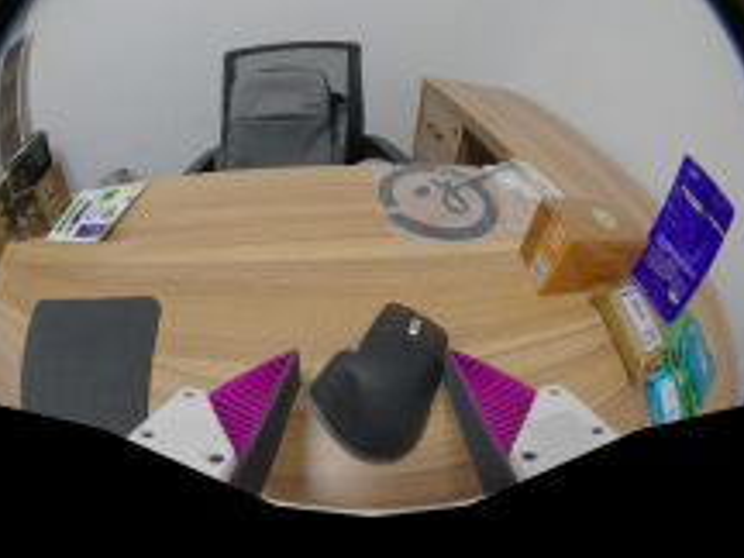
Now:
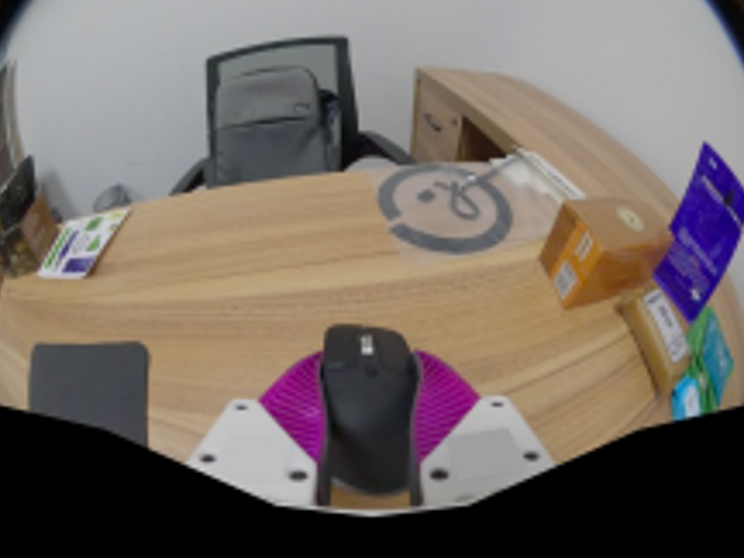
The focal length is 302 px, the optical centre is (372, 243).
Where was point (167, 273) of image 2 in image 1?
[182, 240]
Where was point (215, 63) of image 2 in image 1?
[232, 58]
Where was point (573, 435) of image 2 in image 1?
hidden
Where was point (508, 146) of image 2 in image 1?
[501, 155]
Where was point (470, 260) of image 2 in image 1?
[456, 246]
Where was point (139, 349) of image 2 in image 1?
[151, 302]
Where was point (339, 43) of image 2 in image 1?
[352, 49]
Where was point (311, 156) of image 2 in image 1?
[318, 153]
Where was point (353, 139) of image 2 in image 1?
[358, 141]
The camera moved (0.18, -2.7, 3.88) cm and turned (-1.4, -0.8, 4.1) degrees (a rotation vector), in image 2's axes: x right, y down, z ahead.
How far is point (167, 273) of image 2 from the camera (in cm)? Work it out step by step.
In image 1: (182, 240)
Lens distortion: too large to triangulate
Depth by eye ≈ 25.9 cm
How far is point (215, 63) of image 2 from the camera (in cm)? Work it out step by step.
In image 1: (232, 58)
Lens distortion: too large to triangulate
Depth by eye ≈ 66.0 cm
